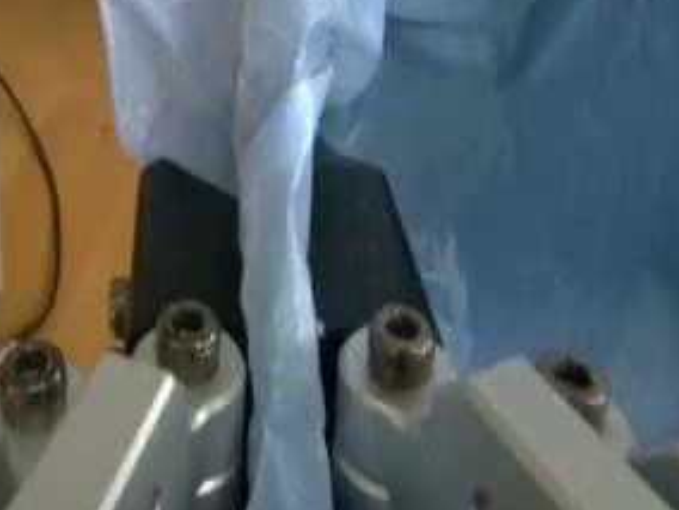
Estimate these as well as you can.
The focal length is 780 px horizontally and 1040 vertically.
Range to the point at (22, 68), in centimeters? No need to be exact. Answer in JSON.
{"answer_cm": 102}
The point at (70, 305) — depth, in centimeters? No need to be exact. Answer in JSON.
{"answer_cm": 95}
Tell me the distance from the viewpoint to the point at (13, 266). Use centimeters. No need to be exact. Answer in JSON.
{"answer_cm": 91}
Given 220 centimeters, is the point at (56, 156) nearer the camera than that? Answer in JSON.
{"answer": true}
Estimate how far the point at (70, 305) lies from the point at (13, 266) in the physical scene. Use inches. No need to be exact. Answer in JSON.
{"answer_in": 3}
